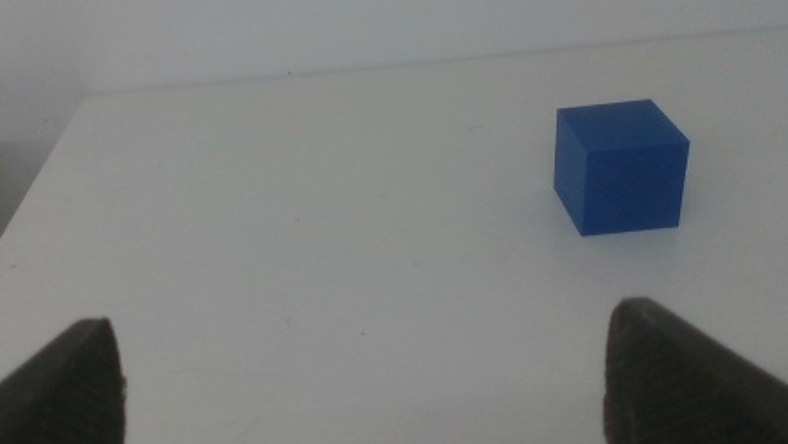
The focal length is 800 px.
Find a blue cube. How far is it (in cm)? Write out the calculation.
Pixel: (621, 144)
Endpoints: (555, 173), (685, 160)
Apparent size = √((685 - 555)² + (173 - 160)²) = 131 px
Actual size ≈ 6.6 cm
Depth = focal length × actual size / apparent size = 800 × 6.6 / 131 = 40.3 cm
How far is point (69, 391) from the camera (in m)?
0.097
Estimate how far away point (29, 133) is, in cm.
65.2
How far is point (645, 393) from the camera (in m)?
0.104
